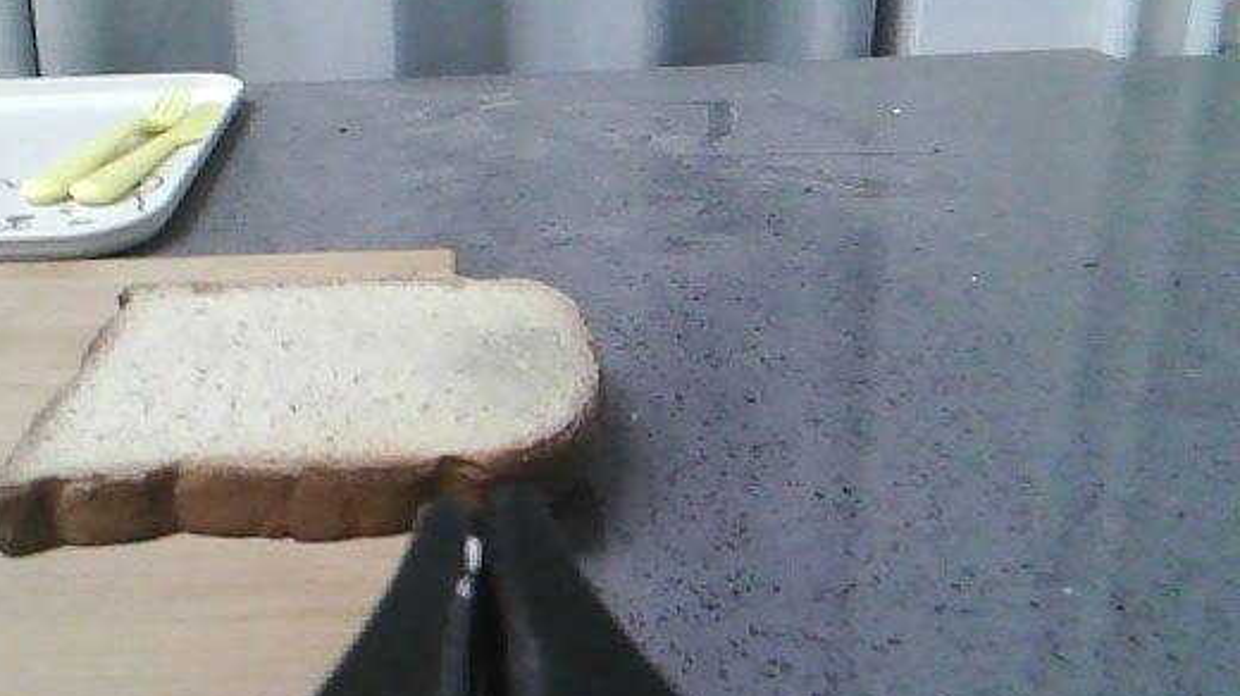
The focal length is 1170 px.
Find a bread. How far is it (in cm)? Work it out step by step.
Location: (304, 411)
Edge pixels: (34, 422), (599, 396)
Size in the image = sqrt((599 - 34)**2 + (422 - 396)**2) = 566 px
Actual size ~ 13.7 cm
Depth = focal length * actual size / size in the image = 1170 * 13.7 / 566 = 28.3 cm
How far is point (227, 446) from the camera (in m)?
0.271
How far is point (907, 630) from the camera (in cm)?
25.2
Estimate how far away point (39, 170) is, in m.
0.575
